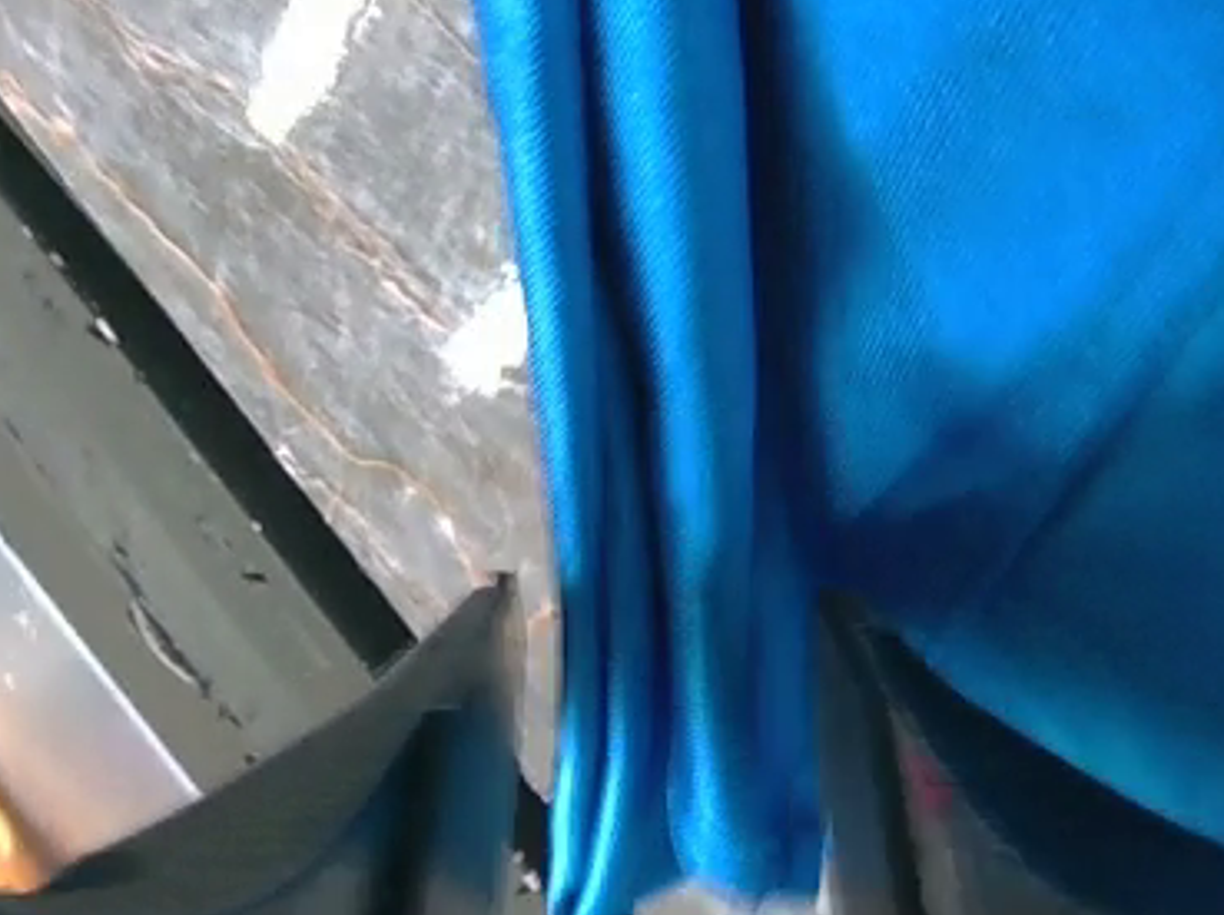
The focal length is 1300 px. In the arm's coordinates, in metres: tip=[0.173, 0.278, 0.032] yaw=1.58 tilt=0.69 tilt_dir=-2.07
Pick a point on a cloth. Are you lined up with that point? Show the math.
Cloth: at (1126, 114)
Going straight down, the gripper lands at: (664, 621)
Gap right in the picture ≈ 0.038 m
Gap up in the picture ≈ 0.062 m
Picture right, in the arm's axes = (cos(yaw), sin(yaw)) = (cos(1.58), sin(1.58)) = (-0.009, 1.000)
Picture up, in the arm's axes = (-sin(yaw), cos(yaw)) = (-1.000, -0.009)
Move = gap right × picture right + gap up × picture up = 0.038 × (-0.009, 1.000) + 0.062 × (-1.000, -0.009) = (-0.062, 0.037) m
New position = tip + move = (0.173, 0.278) + (-0.062, 0.037) = (0.111, 0.315) m
Length of the move = √((-0.062)² + 0.037²) = 0.072 m
Lined up (within 0.02 m)? 0.072 ≥ 0.02, so no
